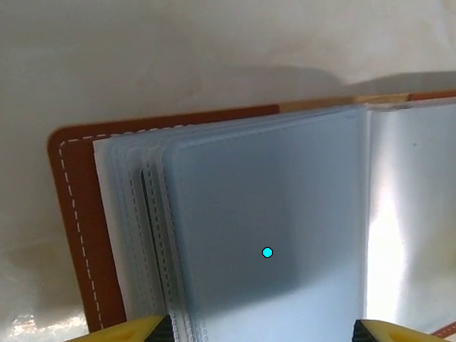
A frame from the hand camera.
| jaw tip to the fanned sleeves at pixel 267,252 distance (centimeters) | 2 |
